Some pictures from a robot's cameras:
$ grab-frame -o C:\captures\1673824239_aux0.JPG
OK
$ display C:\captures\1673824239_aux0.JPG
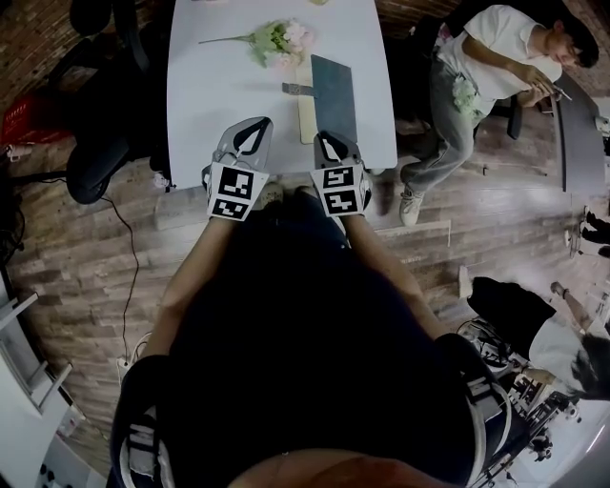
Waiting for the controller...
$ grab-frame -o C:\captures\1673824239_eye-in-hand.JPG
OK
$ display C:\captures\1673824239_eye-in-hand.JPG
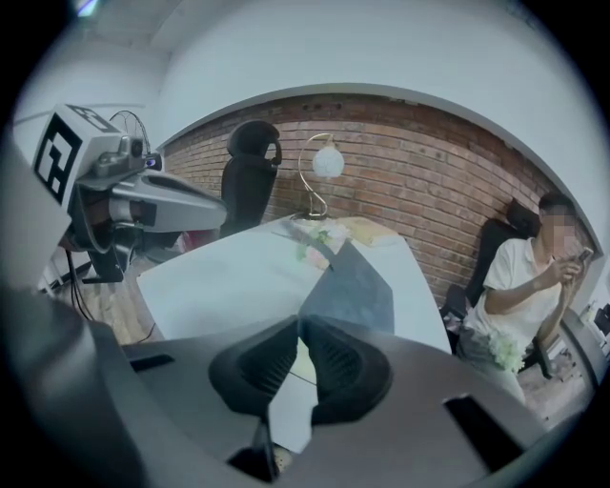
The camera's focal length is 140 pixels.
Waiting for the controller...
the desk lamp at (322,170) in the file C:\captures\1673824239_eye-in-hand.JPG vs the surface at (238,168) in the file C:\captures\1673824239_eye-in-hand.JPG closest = The surface at (238,168) in the file C:\captures\1673824239_eye-in-hand.JPG
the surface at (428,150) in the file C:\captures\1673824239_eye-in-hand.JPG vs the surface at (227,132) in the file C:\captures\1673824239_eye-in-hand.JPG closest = The surface at (428,150) in the file C:\captures\1673824239_eye-in-hand.JPG
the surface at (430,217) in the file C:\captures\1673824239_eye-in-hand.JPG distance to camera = 598 mm
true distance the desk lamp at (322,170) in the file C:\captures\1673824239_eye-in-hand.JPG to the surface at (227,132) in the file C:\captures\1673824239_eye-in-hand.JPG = 966 mm
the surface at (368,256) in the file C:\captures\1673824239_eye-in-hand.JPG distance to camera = 432 mm
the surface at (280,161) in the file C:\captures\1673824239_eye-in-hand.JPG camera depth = 594 mm
